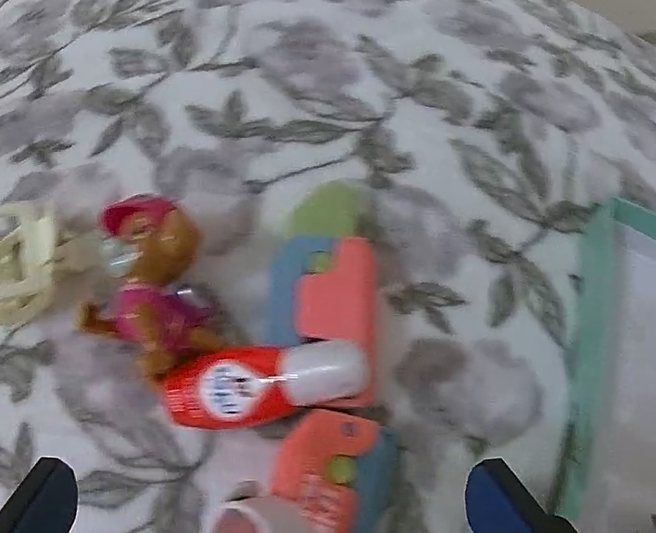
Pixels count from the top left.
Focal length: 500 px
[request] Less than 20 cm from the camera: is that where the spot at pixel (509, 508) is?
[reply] yes
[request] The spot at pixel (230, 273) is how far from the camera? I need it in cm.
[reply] 21.1 cm, roughly.
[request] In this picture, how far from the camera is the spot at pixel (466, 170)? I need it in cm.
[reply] Looks like 24.8 cm.
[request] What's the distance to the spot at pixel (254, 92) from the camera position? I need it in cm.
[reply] Somewhere near 25.7 cm.
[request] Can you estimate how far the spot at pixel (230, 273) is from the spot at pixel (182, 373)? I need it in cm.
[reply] I get 5.4 cm.
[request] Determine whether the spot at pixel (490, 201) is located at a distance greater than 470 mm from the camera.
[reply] no
